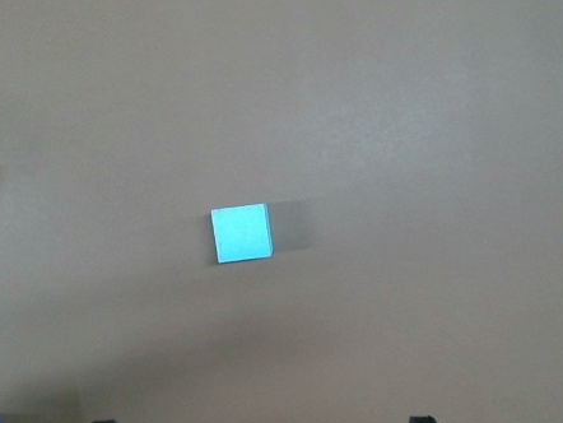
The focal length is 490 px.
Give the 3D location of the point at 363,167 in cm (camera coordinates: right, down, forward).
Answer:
(9.9, -5.2, 59.7)

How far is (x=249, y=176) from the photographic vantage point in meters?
0.603

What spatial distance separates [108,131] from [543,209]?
535 mm

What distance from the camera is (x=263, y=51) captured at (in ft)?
1.960

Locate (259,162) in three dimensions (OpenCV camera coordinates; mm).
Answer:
(-26, -58, 602)

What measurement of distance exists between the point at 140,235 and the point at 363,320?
11.60 inches

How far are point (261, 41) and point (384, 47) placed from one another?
14.5cm

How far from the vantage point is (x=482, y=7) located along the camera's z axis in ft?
1.915

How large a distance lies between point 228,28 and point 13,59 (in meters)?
0.262

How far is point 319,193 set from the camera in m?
0.600

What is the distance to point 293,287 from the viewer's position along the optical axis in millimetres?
606

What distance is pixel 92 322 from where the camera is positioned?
618 millimetres

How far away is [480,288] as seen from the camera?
596 millimetres

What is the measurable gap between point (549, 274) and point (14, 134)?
67.8 centimetres

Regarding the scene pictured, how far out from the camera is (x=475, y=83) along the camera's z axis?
1.927ft

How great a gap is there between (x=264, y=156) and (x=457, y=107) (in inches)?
9.38

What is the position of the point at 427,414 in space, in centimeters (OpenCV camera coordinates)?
(18.6, 25.9, 60.4)

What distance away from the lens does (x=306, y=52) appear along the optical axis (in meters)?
0.595
